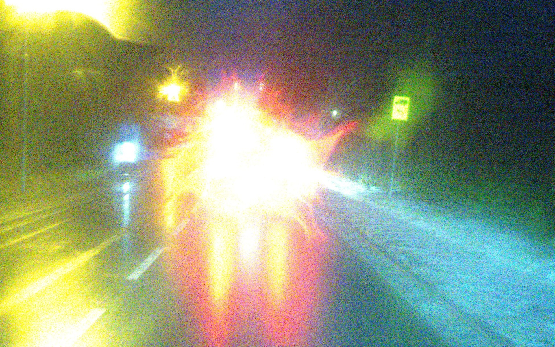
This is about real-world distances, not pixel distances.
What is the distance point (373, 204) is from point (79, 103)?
22729mm

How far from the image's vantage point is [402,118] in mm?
26439

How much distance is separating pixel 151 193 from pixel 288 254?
36.9 meters

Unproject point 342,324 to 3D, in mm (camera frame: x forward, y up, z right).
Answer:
(8935, -1384, 603)

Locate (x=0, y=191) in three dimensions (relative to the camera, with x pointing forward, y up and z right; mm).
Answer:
(25273, -544, -7027)

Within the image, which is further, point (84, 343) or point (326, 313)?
point (326, 313)

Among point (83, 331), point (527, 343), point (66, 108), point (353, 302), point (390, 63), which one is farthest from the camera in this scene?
point (66, 108)

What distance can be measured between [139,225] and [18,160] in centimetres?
2791

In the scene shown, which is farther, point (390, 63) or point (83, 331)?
point (390, 63)

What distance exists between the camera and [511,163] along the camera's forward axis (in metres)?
36.0

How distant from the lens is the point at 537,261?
12.7 metres

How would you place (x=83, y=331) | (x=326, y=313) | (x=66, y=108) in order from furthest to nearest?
(x=66, y=108), (x=326, y=313), (x=83, y=331)

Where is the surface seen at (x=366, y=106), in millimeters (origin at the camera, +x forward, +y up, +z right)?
(26480, 1686, 2431)

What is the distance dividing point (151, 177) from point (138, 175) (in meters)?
0.85

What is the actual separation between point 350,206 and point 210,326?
17.5 m

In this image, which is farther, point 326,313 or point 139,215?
point 139,215

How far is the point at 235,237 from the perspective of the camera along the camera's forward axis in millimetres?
22570

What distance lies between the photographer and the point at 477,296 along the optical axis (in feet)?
32.7

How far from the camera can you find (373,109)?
26.5 meters

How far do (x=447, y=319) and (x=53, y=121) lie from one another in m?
30.9

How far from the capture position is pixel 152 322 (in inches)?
347

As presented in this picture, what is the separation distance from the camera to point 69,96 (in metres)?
43.8

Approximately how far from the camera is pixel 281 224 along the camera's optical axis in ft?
74.0
